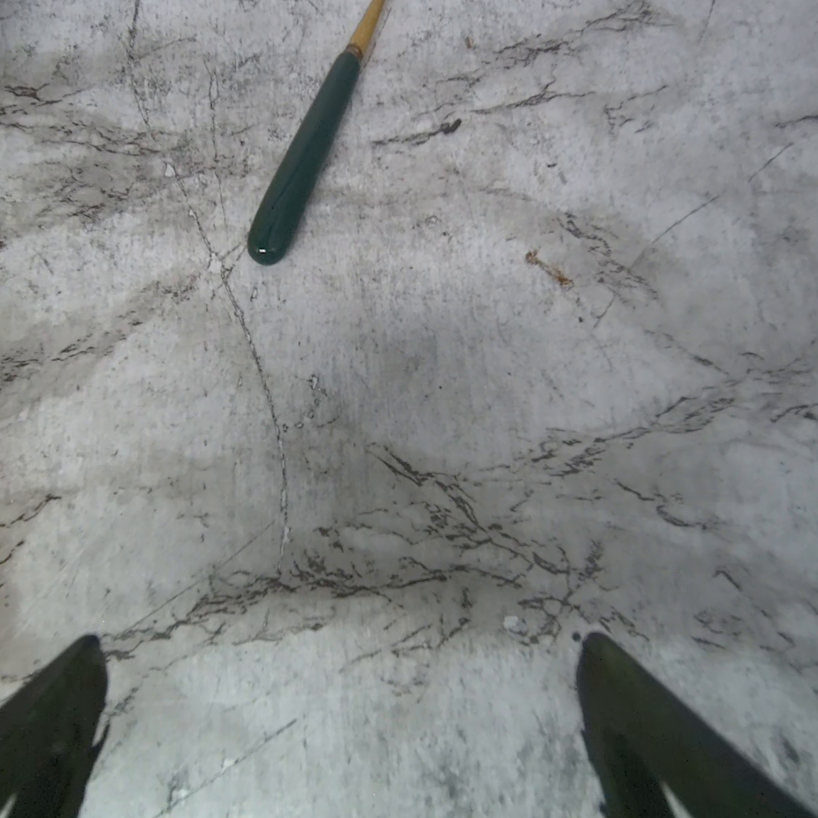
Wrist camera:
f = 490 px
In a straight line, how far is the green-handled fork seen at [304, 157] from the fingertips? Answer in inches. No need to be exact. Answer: 6 inches
